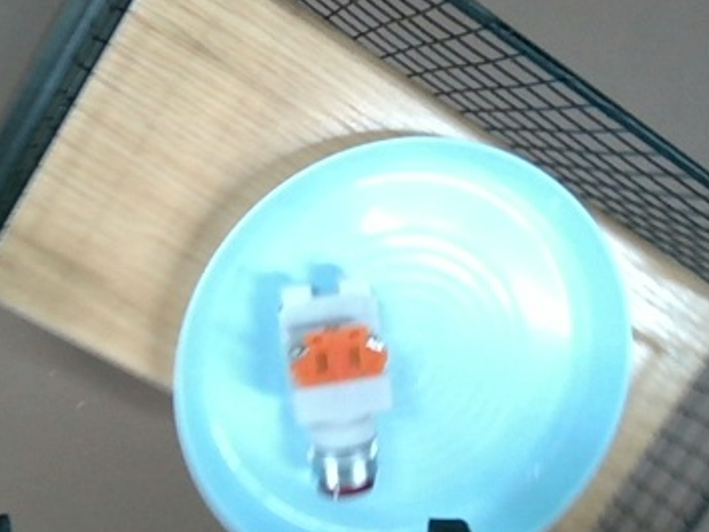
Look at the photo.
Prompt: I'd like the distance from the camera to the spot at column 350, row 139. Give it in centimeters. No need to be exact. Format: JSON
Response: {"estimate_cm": 30}

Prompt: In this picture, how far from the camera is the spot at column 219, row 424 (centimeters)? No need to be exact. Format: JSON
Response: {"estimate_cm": 30}

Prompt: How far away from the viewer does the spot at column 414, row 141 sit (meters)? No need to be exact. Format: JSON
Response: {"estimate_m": 0.29}

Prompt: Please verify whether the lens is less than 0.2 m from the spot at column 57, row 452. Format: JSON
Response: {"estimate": false}

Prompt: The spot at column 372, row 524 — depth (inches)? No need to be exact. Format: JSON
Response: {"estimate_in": 13}

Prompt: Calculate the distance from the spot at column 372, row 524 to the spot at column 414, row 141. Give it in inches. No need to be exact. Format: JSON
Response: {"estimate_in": 6}

